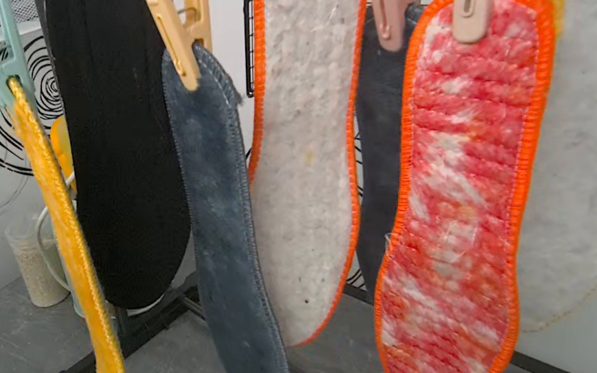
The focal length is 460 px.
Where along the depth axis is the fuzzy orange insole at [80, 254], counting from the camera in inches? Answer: about 7.8 inches
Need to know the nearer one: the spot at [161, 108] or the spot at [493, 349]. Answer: the spot at [161, 108]
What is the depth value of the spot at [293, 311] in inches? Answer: about 10.8 inches
